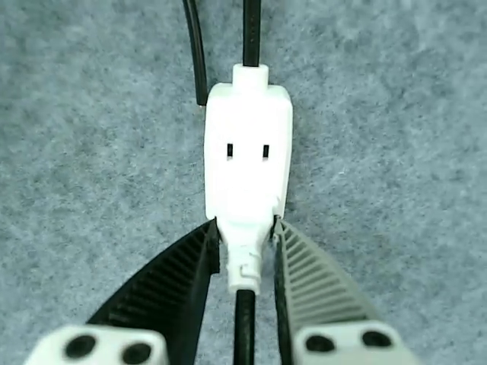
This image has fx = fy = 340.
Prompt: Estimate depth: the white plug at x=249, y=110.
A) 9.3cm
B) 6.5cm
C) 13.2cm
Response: C)

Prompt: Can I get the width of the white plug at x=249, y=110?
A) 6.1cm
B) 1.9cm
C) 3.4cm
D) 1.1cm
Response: C)

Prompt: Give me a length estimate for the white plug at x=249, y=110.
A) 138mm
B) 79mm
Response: B)

